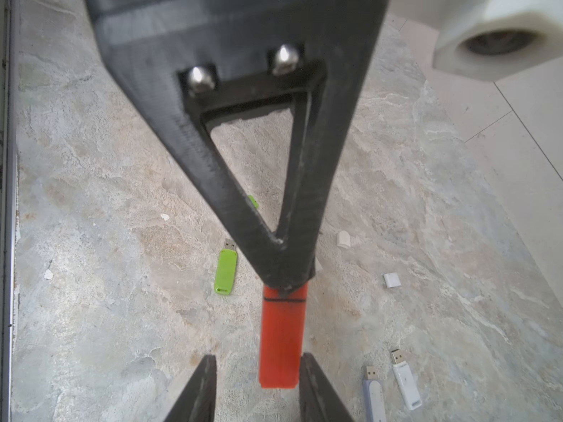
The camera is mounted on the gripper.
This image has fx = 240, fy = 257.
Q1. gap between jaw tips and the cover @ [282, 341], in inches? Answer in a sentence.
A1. Distance from the claw tips to the cover @ [282, 341] is estimated at 0.5 in.

